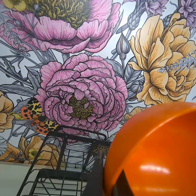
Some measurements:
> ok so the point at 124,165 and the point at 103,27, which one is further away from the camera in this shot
The point at 103,27
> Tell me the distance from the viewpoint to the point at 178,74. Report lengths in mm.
407 mm
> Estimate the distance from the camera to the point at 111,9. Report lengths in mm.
312 mm
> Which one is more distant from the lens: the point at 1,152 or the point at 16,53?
The point at 1,152
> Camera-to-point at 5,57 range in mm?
347 mm
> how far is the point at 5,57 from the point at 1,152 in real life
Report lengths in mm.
369 mm
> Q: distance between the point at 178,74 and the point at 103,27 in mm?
335 mm
